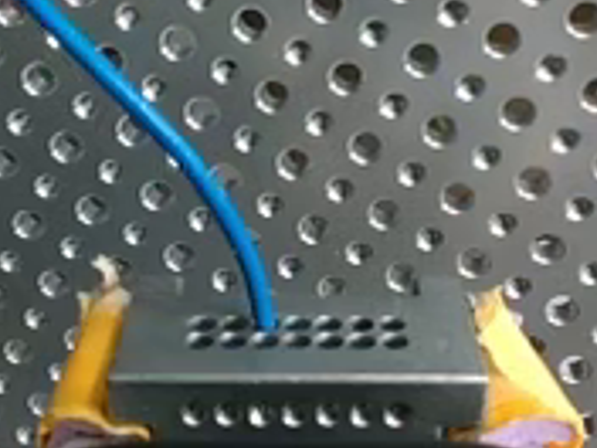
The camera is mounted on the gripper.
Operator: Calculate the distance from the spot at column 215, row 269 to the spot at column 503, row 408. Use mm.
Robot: Around 189 millimetres.
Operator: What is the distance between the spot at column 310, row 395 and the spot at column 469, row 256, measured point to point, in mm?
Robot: Around 189 millimetres.
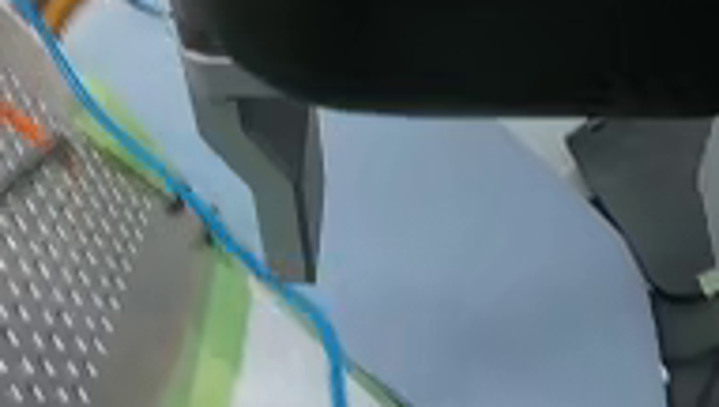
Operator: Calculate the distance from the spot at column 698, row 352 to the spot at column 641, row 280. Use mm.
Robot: Around 126 millimetres.
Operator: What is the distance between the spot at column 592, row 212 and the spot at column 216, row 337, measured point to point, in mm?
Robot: Around 717 millimetres.
